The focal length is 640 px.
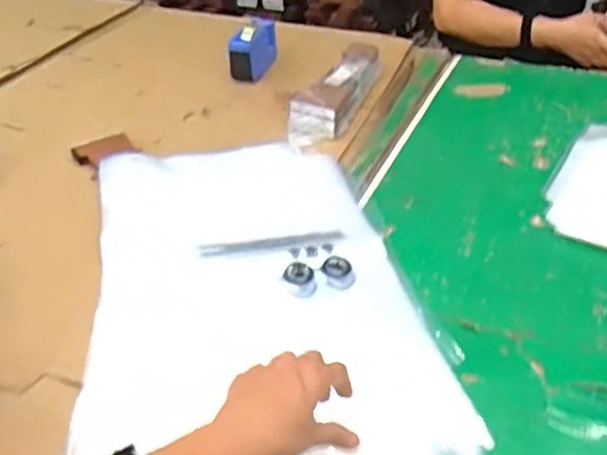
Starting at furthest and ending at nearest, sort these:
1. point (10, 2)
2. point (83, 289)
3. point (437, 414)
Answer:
point (10, 2), point (83, 289), point (437, 414)

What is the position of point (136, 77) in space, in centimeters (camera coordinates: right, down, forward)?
(-29.3, -26.5, 113.5)

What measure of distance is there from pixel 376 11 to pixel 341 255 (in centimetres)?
144.0

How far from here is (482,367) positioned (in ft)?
2.035

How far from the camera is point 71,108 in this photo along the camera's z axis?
104.3 cm

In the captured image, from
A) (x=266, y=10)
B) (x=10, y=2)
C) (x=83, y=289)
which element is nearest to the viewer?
(x=83, y=289)

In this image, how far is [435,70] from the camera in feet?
3.740

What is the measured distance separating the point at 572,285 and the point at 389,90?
499 mm

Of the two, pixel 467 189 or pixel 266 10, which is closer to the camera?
pixel 467 189

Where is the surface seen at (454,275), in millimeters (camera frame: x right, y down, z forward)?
(174, 56, 727)

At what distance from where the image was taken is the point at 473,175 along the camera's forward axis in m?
0.884

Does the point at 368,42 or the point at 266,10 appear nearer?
the point at 368,42

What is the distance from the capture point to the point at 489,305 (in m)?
0.688

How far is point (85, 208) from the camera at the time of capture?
84.7 centimetres

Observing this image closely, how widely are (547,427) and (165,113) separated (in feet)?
2.429

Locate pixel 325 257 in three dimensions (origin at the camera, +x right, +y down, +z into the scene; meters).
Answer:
(0.026, 0.035, 0.750)

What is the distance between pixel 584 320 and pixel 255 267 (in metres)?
0.365

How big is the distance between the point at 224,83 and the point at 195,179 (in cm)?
29.4

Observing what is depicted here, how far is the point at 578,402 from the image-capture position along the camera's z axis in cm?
58.1

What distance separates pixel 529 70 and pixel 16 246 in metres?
0.894

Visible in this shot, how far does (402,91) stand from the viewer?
1.081m

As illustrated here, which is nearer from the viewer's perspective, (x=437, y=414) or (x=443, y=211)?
(x=437, y=414)

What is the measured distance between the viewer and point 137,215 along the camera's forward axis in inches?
31.45
